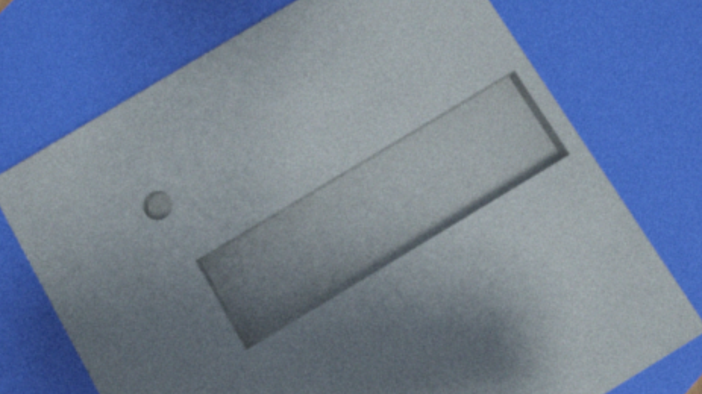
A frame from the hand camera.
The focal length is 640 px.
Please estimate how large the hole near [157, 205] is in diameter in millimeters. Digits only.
9
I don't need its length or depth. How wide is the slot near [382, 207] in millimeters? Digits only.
31
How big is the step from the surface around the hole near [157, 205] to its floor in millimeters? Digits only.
5
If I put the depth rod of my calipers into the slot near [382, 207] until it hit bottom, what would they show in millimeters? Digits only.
7
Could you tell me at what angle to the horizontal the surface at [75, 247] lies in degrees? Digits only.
0
